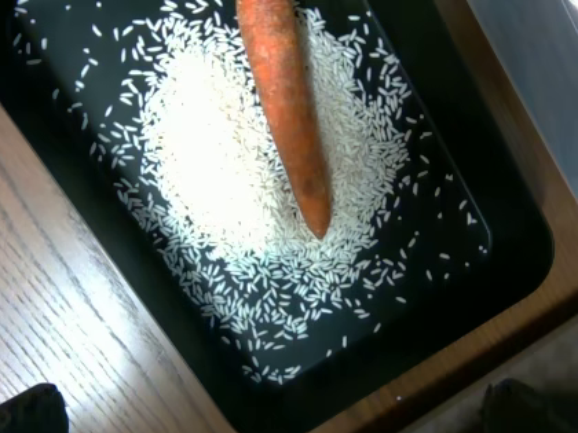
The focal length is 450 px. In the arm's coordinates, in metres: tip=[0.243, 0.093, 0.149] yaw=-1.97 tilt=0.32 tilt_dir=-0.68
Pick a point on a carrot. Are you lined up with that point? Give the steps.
Carrot: pixel (267, 22)
Spot straight below the gripper: (245, 267)
Error right in the picture ≈ 0.009 m
Error up in the picture ≈ 0.120 m
Picture right, in the arm's axes = (cos(yaw), sin(yaw)) = (cos(-1.97), sin(-1.97)) = (-0.389, -0.921)
Picture up, in the arm's axes = (-sin(yaw), cos(yaw)) = (0.921, -0.389)
Move = error right * picture right + error up * picture up = 0.009 * (-0.389, -0.921) + 0.120 * (0.921, -0.389) = (0.107, -0.055) m
Target = tip + move = (0.243, 0.093) + (0.107, -0.055) = (0.350, 0.038) m
Distance to move = sqrt(0.107^2 + (-0.055)^2) = 0.120 m
Lined up (within 0.02 m)? 0.120 >= 0.02, so no
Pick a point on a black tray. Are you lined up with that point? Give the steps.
Black tray: pixel (274, 413)
Spot straight below the gripper: (245, 267)
Error right in the picture ≈ 0.015 m
Error up in the picture ≈ -0.080 m
Picture right, in the arm's axes = (cos(yaw), sin(yaw)) = (cos(-1.97), sin(-1.97)) = (-0.389, -0.921)
Picture up, in the arm's axes = (-sin(yaw), cos(yaw)) = (0.921, -0.389)
Move = error right * picture right + error up * picture up = 0.015 * (-0.389, -0.921) + (-0.080) * (0.921, -0.389) = (-0.080, 0.017) m
Target = tip + move = (0.243, 0.093) + (-0.080, 0.017) = (0.163, 0.110) m
Distance to move = sqrt((-0.080)^2 + 0.017^2) = 0.082 m
Lined up (within 0.02 m)? 0.082 >= 0.02, so no
